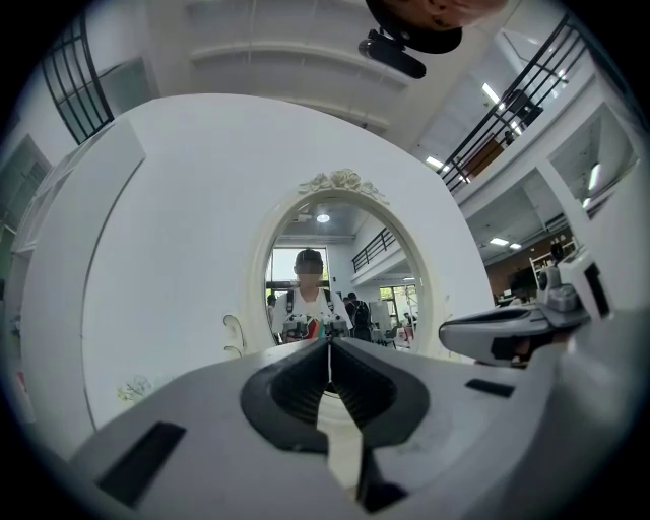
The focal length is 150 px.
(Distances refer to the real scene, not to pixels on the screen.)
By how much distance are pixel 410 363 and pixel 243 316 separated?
29.9cm

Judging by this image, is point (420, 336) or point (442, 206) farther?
point (442, 206)

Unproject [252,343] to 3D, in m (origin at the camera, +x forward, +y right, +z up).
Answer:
(0.256, -0.144, -0.159)

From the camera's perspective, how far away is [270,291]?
329 mm

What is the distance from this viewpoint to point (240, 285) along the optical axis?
295mm

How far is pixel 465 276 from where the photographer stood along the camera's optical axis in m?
0.51

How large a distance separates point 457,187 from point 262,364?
12.101 feet

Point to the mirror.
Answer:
(330, 275)

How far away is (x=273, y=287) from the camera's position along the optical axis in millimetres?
336

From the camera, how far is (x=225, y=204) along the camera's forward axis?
0.37 meters

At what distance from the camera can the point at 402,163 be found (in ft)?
2.43

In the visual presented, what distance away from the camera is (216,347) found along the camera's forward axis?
0.24 meters

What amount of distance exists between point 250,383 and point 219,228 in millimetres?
403

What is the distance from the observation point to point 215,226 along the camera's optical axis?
0.34 metres

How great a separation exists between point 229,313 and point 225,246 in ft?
0.52

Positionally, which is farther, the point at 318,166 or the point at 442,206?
the point at 442,206

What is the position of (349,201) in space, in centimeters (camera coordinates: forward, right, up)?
(48.5, 7.5, 19.9)

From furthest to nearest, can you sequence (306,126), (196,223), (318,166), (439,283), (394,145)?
(394,145), (306,126), (318,166), (439,283), (196,223)
